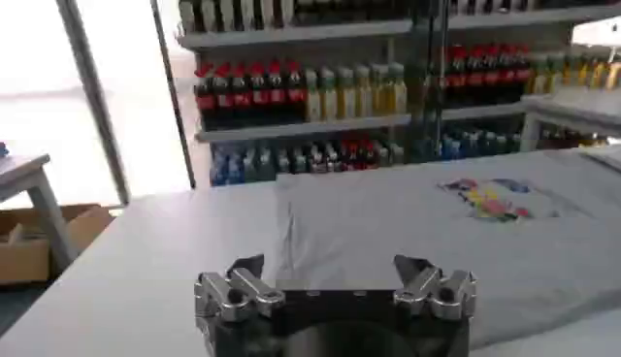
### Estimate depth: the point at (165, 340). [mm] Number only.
272

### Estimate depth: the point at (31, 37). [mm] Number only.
1665

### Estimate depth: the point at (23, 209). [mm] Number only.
1912

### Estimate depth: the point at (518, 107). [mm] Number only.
1339

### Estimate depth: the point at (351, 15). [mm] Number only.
1243

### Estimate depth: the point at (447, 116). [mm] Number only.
1347

